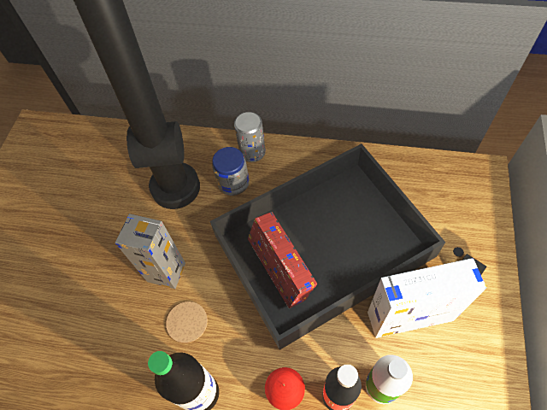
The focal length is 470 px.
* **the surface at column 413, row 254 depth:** 103.0 centimeters
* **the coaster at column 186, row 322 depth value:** 98.2 centimeters
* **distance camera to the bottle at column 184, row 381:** 71.7 centimeters
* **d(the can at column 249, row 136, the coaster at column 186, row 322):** 44.0 centimeters
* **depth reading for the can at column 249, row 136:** 108.7 centimeters
